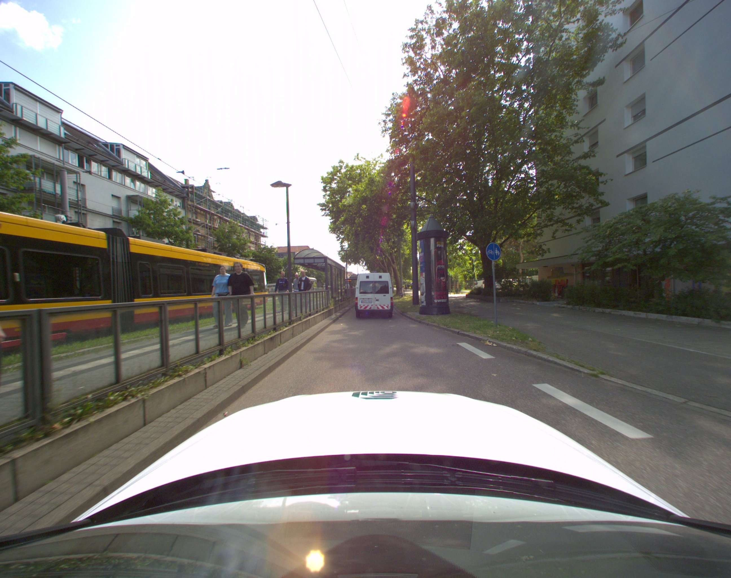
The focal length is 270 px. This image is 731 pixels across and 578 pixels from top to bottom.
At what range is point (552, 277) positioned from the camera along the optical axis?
24.0 m

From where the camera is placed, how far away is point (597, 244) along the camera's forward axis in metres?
11.0

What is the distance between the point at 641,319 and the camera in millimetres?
9321

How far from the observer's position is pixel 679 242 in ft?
26.8

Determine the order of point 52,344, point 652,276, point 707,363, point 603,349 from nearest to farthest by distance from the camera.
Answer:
point 52,344 → point 707,363 → point 603,349 → point 652,276

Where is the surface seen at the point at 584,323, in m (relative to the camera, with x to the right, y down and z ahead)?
(7.04, 1.18, 9.02)

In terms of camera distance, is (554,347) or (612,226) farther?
(612,226)

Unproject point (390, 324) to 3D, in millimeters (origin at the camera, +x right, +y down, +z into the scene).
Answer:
(806, 1524, 11262)

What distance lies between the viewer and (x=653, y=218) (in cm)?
889

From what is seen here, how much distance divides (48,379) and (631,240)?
13157mm

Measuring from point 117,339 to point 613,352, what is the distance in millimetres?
8061

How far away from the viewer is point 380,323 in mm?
11745

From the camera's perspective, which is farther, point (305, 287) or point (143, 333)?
point (305, 287)

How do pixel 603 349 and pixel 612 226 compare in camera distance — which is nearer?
pixel 603 349

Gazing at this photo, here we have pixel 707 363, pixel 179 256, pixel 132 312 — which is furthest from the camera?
pixel 179 256

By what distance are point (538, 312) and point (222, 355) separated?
1309cm

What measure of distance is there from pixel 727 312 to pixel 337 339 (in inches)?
415

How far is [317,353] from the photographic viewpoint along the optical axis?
6.49 m

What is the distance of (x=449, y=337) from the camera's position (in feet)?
26.6

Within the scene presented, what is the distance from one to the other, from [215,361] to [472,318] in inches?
392

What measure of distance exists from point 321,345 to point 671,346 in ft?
25.6

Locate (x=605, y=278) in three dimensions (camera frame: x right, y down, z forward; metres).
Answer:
(17.45, -0.66, 20.36)

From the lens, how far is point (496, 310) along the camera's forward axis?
14.1 meters
